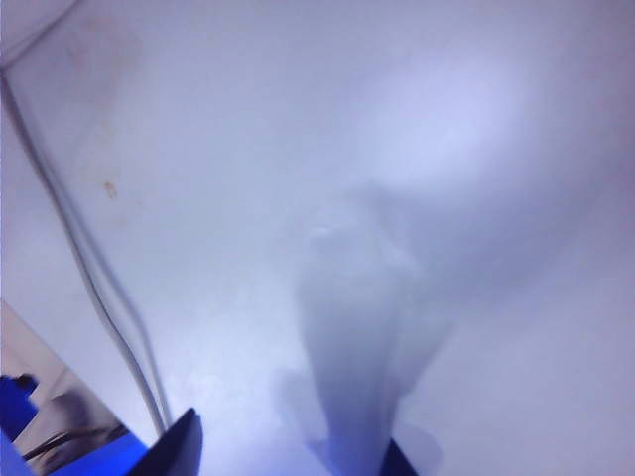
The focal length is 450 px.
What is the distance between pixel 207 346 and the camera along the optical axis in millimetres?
270

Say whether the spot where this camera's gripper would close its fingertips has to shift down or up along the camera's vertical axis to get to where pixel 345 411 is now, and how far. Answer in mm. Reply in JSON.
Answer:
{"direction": "down", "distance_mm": 58}

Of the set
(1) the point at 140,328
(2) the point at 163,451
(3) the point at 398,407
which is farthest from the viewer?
(1) the point at 140,328

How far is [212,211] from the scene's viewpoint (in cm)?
26.6

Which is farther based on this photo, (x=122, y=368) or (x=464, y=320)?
(x=122, y=368)

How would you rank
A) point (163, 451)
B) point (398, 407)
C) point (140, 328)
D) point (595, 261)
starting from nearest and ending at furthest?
point (163, 451)
point (595, 261)
point (398, 407)
point (140, 328)

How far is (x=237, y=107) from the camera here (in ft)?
0.848

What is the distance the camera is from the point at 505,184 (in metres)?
0.220

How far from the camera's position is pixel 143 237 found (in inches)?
11.03

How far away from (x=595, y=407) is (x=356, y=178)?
159mm

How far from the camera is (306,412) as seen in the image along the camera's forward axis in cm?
25.4

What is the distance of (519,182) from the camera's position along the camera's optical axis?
0.218 m

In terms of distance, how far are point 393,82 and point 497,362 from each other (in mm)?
150

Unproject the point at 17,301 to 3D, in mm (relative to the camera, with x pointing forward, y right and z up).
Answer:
(310, -210, -45)

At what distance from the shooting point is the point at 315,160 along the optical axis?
0.810 ft

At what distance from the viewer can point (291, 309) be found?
0.254 meters

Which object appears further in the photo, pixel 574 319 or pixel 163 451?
pixel 574 319

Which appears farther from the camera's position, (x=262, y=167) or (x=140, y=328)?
(x=140, y=328)

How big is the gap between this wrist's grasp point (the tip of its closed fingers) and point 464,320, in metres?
0.155

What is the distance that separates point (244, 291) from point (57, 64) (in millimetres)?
194

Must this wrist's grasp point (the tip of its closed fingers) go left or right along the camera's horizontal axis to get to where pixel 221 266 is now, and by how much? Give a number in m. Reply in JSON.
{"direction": "left", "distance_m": 0.051}

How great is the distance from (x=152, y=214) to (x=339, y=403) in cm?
15.8

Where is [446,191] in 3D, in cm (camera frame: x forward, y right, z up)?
(22.8, 6.2, 2.3)

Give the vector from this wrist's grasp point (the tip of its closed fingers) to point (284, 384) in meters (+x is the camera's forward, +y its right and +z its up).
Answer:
(0.161, -0.013, -0.047)

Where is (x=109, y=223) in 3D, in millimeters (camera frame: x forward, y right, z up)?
(287, -135, 8)

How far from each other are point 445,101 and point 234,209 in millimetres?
129

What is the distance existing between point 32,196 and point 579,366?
0.340 m
